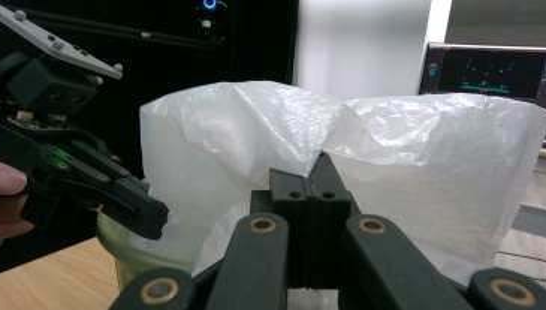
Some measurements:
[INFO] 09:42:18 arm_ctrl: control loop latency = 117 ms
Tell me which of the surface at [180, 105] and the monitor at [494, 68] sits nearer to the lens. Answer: The surface at [180, 105]
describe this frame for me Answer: Two black grippers are by a translucent plastic bag set in a greenish container on a wooden surface, with a screen in the background.
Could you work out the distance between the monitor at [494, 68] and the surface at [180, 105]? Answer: Around 74.8 inches
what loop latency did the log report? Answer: 117 ms
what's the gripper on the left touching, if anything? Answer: a translucent plastic bag
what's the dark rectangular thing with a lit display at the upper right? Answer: It's a screen showing some bluish-green graphics.
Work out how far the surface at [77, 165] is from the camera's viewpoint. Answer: Around 7.4 inches
